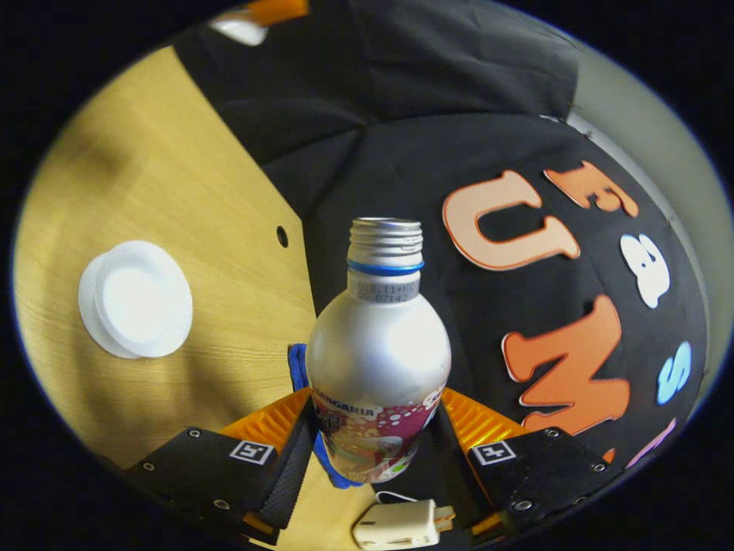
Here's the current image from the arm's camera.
does the camera sit more than 100 centimeters from point (412, 150) -> no
Is the pink printed label located at (399, 427) at a shallower depth than the pale wooden table located at (186, 176)? -> yes
Identify whichever of point (243, 259) and point (469, 324) lies farther from the camera. -> point (469, 324)
